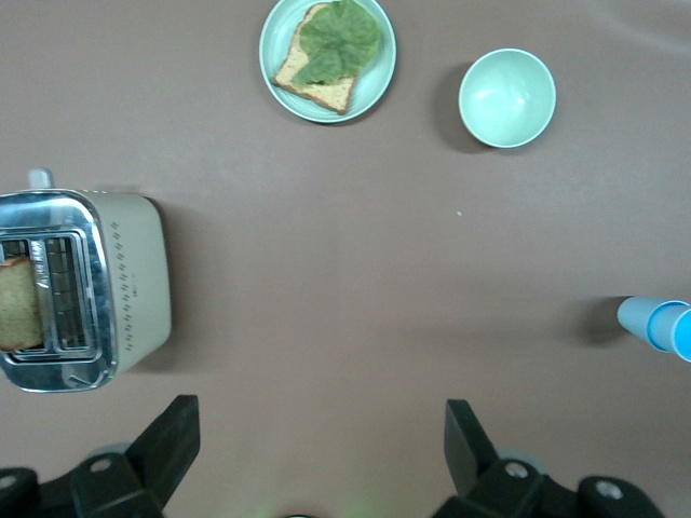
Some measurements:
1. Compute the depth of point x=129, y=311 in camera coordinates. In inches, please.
The camera is 21.3 inches from point x=129, y=311.
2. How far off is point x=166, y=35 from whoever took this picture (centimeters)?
Around 63.1 centimeters.
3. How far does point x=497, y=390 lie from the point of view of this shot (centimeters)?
69.1 centimeters.
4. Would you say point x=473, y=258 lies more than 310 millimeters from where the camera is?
Yes.
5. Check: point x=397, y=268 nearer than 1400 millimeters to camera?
Yes.
